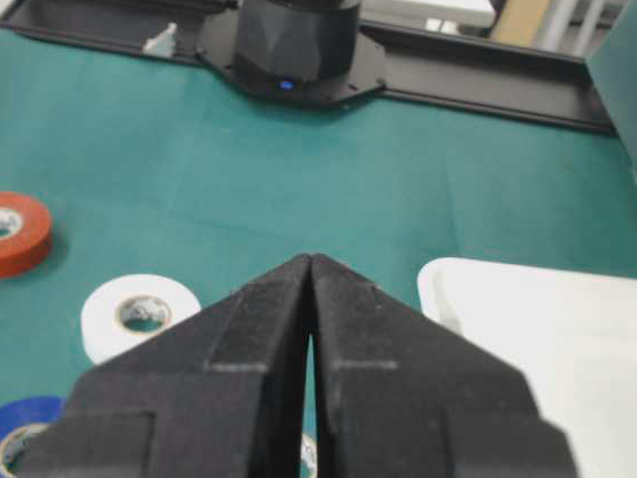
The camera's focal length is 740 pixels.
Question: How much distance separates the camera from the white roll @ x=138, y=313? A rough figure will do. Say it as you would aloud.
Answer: forty-seven centimetres

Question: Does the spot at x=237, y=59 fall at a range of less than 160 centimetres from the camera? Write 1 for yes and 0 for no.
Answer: 1

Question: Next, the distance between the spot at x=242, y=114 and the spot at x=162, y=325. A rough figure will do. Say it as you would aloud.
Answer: twenty-nine centimetres

